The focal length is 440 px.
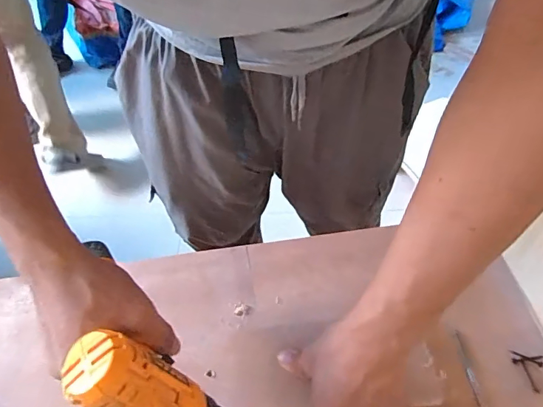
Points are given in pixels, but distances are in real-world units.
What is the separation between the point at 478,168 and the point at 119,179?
1508 millimetres

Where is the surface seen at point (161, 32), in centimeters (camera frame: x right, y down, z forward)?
(-12.8, -19.6, 50.4)

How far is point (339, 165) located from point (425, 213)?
0.38 m

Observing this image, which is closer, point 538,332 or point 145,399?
point 145,399

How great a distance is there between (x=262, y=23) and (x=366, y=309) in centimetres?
24.5

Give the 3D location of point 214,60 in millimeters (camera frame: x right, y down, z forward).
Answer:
(-68, -165, 511)

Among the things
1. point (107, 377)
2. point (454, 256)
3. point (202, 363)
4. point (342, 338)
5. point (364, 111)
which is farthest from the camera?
point (364, 111)

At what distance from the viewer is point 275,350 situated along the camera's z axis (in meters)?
0.49

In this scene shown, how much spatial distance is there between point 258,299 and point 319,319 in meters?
0.09

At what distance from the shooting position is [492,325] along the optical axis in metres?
0.53

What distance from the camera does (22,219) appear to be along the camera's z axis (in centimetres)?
31.5

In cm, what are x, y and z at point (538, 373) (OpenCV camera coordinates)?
(28.4, 18.2, 49.1)

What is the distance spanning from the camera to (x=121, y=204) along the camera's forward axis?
63.33 inches

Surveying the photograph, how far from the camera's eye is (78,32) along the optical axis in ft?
6.57

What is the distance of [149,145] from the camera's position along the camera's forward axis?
0.64 m

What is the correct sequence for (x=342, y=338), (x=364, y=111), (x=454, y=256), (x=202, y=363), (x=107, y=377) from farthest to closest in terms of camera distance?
(x=364, y=111) > (x=202, y=363) > (x=342, y=338) > (x=454, y=256) > (x=107, y=377)

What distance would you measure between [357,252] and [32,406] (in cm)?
41.3

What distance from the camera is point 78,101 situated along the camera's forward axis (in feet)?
6.44

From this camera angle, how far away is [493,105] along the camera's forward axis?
28.3cm

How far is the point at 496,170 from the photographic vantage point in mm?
288

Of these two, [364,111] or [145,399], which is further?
[364,111]

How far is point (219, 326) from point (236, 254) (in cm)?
10.7
